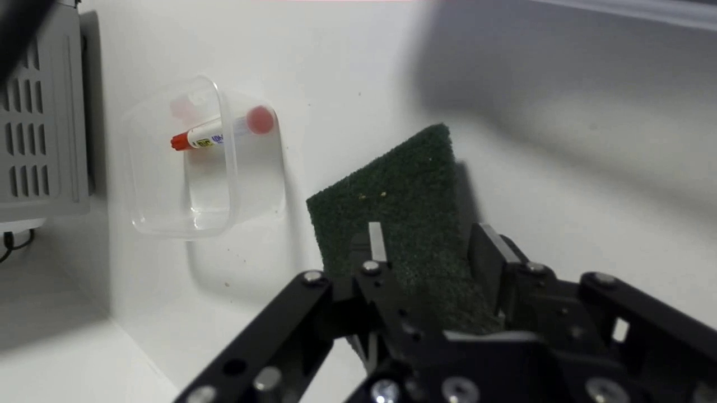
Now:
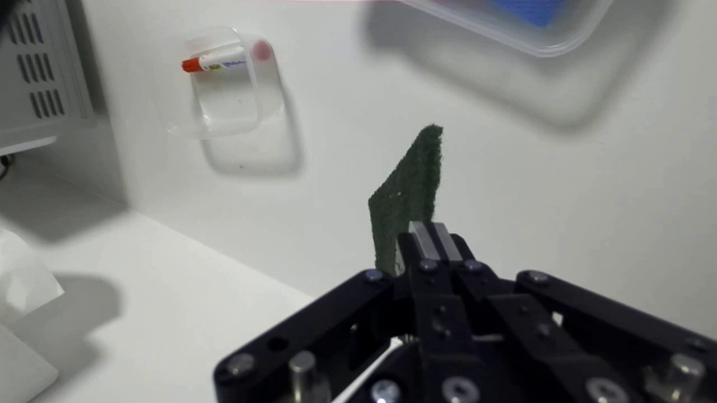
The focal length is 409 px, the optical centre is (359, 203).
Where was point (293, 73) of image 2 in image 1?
[300, 152]
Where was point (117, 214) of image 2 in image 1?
[98, 322]
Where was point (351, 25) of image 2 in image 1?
[389, 76]
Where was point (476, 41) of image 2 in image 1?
[637, 90]
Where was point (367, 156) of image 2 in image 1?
hidden
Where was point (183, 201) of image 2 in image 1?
[161, 318]
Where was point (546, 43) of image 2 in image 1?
out of view
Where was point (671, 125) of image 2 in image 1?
out of view
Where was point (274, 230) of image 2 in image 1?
hidden
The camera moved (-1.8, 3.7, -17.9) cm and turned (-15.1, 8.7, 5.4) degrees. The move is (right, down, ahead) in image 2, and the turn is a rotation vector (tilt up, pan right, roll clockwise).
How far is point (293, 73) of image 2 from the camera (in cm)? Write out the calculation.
In image 1: (300, 152)
Lens distortion: small
Without the rotation = (300, 152) rotated by (15.1, -8.7, -5.4) degrees = (217, 42)
Parallax in x = 217 − 293 = -76 px
Pixels from centre = 217 − 359 = -142 px
Depth = (focal length × move right − pixels from centre × move ahead) / parallax = (409 × (-1.8) − (-142) × (-17.9)) / (-76) = (-736.2 − 2541.8) / (-76) = -3278 / (-76) = 43.1 cm
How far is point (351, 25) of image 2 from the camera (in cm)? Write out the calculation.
In image 1: (389, 76)
Lens distortion: small
Without the rotation = (389, 76) rotated by (15.1, -8.7, -5.4) degrees = (307, -56)
Parallax in y = -56 − 25 = -81 px
Pixels from centre = -56 − 203 = -259 px
Depth = (focal length × move down − pixels from centre × move ahead) / parallax = (409 × 3.7 − (-259) × (-17.9)) / (-81) = (1513.3 − 4636.1) / (-81) = -3122.8 / (-81) = 38.6 cm
